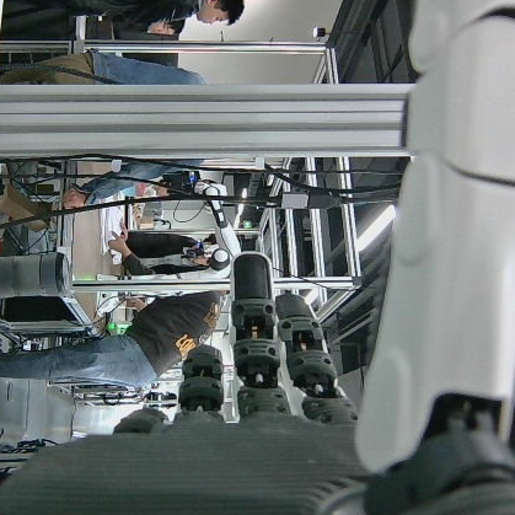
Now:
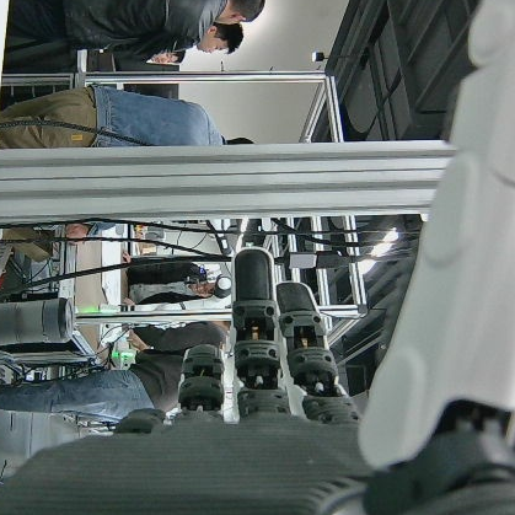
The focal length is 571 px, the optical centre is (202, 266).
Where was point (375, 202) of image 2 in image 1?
[368, 142]
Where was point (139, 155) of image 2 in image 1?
[136, 92]
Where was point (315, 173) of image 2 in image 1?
[309, 113]
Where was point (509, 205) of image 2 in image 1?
moved
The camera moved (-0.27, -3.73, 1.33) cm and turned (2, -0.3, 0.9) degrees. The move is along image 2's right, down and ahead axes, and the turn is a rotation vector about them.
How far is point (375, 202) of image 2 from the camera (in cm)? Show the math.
In image 1: (368, 142)
Lens distortion: small
With the camera's turn undone = (368, 142) rotated by (-2, 0.3, -0.9) degrees = (368, 160)
Disparity in y = 160 - 202 = -42 px
Pixels from centre = 160 - 266 = -106 px
Depth = (focal length × move down - pixels from centre × move ahead) / disparity = (571 × (-3.73) - (-106) × 1.33) / (-42) = (-2129.83 - (-140.98)) / (-42) = -1988.85 / (-42) = 47.4 cm
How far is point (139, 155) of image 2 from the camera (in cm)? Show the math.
In image 1: (136, 92)
Lens distortion: small
With the camera's turn undone = (136, 92) rotated by (-2, 0.3, -0.9) degrees = (137, 115)
Disparity in y = 115 - 155 = -40 px
Pixels from centre = 115 - 266 = -151 px
Depth = (focal length × move down - pixels from centre × move ahead) / disparity = (571 × (-3.73) - (-151) × 1.33) / (-40) = (-2129.83 - (-200.83)) / (-40) = -1929 / (-40) = 48.2 cm
